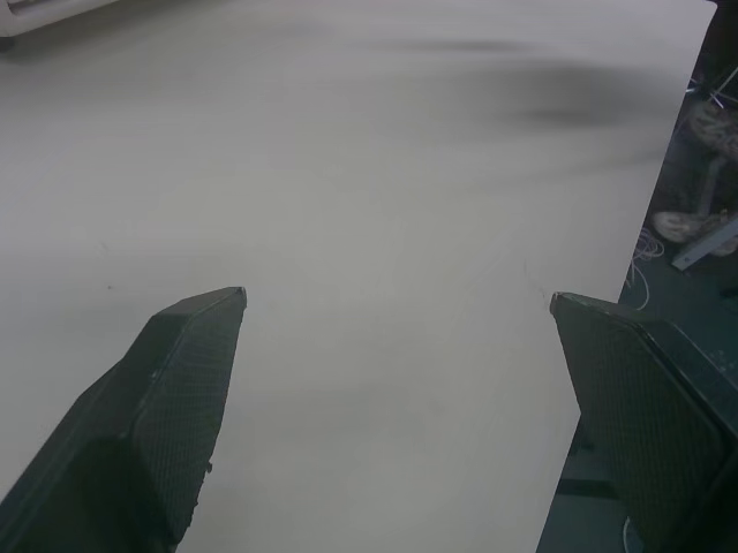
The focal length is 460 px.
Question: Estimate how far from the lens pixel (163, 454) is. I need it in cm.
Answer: About 6.3 centimetres.

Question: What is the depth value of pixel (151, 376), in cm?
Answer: About 6.2 centimetres.

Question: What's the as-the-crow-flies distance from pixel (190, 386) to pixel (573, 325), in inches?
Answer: About 2.9 inches.

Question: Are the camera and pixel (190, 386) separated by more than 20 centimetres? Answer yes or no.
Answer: No.

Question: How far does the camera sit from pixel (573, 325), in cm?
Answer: About 9.3 centimetres.

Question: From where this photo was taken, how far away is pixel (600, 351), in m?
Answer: About 0.082 metres.

